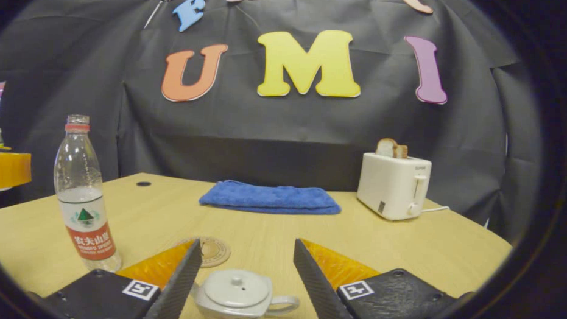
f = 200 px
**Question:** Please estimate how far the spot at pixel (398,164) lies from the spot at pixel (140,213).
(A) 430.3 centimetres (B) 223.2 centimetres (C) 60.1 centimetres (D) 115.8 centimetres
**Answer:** C

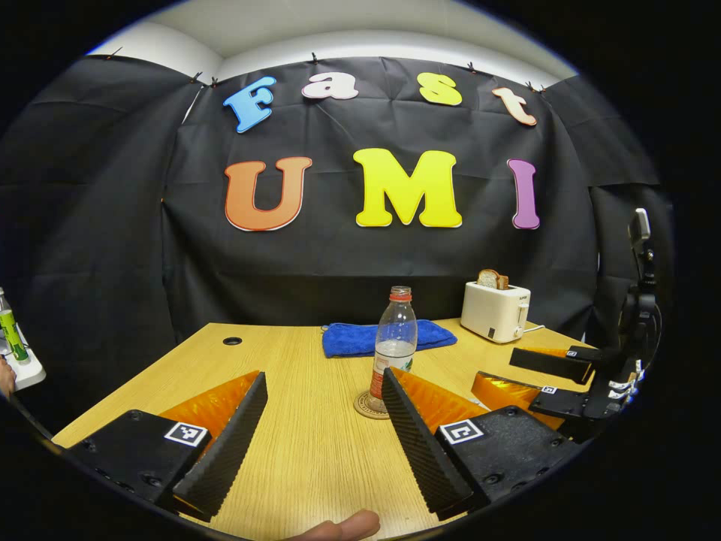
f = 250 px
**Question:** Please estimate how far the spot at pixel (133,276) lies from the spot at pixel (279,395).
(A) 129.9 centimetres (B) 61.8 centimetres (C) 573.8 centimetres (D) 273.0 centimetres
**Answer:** B

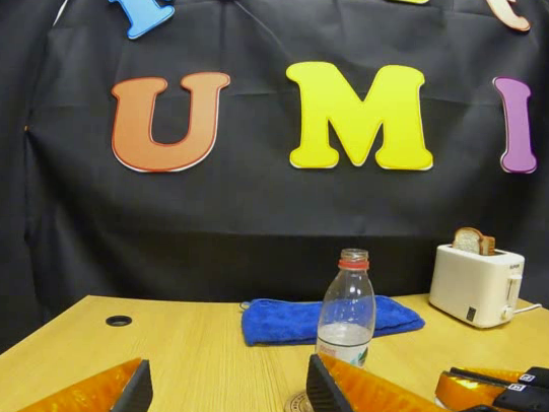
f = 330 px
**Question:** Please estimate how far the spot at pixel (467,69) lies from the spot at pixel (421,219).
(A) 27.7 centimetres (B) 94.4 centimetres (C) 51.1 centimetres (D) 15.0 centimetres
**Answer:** C

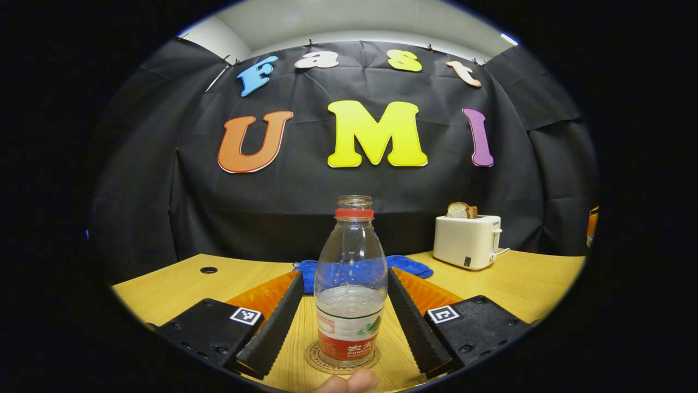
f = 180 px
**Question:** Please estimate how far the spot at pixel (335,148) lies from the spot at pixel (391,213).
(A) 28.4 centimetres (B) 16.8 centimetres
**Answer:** A

